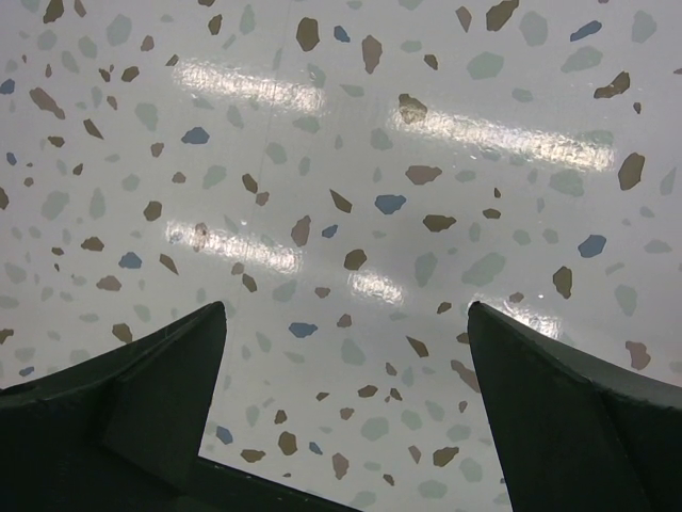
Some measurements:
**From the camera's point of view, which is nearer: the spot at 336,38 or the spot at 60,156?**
spot at 336,38

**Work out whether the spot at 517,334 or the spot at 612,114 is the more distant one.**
spot at 612,114

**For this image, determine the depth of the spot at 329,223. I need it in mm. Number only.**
268

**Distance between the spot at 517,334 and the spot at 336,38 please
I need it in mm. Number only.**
211

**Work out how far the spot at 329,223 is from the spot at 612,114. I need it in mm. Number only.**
172

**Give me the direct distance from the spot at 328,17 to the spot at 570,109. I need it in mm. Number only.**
149

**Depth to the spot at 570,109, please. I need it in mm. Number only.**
232

